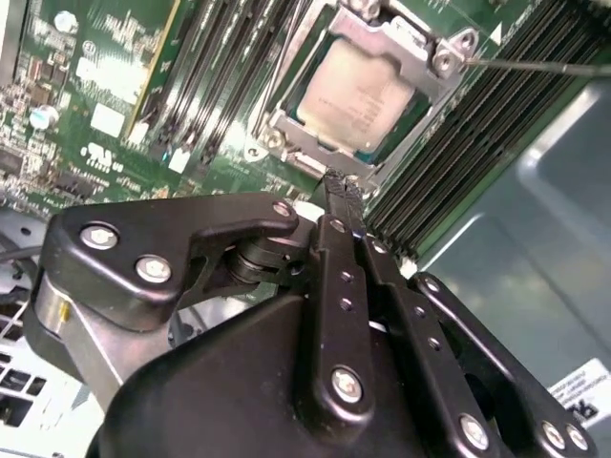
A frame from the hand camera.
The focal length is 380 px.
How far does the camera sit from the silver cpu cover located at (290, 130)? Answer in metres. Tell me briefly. In camera coordinates, the silver cpu cover located at (290, 130) has a depth of 0.179 metres.
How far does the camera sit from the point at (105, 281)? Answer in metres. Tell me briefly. In camera coordinates, the point at (105, 281) has a depth of 0.064 metres.
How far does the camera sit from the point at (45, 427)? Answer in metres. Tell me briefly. In camera coordinates, the point at (45, 427) has a depth of 0.192 metres.
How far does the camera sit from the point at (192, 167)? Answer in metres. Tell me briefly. In camera coordinates, the point at (192, 167) has a depth of 0.177 metres.
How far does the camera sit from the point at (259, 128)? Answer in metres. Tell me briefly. In camera coordinates, the point at (259, 128) has a depth of 0.180 metres.
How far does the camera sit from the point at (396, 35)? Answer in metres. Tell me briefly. In camera coordinates, the point at (396, 35) has a depth of 0.156 metres.
